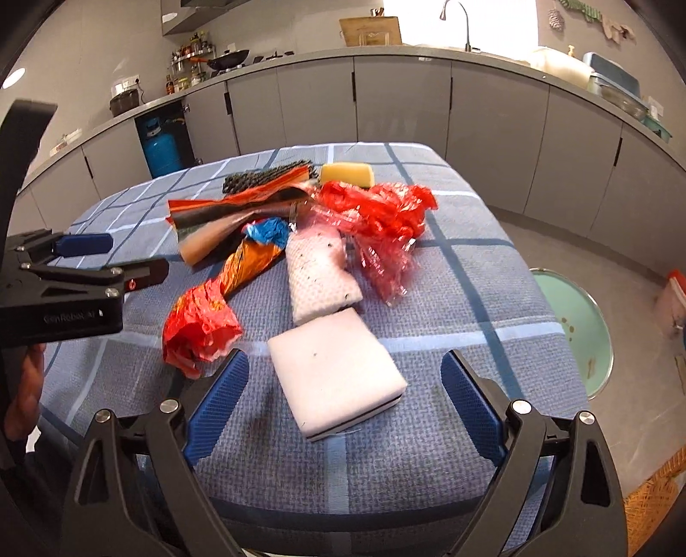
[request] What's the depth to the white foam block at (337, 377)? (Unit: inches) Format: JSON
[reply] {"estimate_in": 4.6}
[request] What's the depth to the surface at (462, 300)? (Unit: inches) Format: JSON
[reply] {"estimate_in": 7.0}
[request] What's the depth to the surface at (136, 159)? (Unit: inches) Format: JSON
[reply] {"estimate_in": 44.5}
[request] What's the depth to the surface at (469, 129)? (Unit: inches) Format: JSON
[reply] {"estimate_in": 34.9}
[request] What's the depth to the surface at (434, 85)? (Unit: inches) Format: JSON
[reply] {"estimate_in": 32.0}
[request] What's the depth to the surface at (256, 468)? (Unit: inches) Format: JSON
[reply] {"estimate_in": 4.1}
